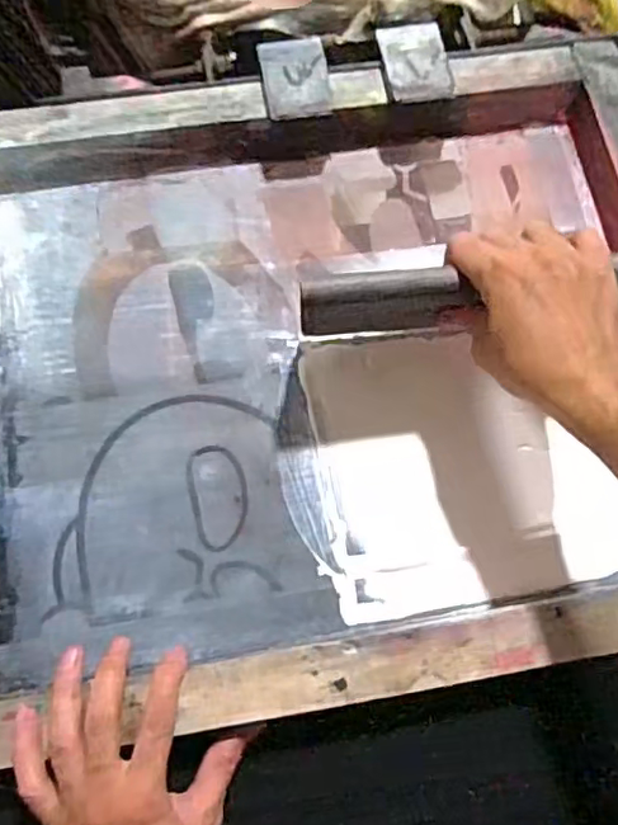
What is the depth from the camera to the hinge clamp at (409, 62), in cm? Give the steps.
Edge pixels: (407, 24), (425, 102)
Real size across the line of sight ~ 6.5 cm
Apparent size = sqrt((425 - 407)**2 + (102 - 24)**2) = 80 px
Focal length ~ 710 px
Distance from the camera = focal length * real size / apparent size = 710 * 6.5 / 80 = 57.7 cm
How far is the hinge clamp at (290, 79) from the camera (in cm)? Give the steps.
Edge pixels: (290, 39), (300, 118)
Real size across the line of sight ~ 6.3 cm
Apparent size = sqrt((300 - 290)**2 + (118 - 39)**2) = 80 px
Distance from the camera = focal length * real size / apparent size = 710 * 6.3 / 80 = 55.9 cm
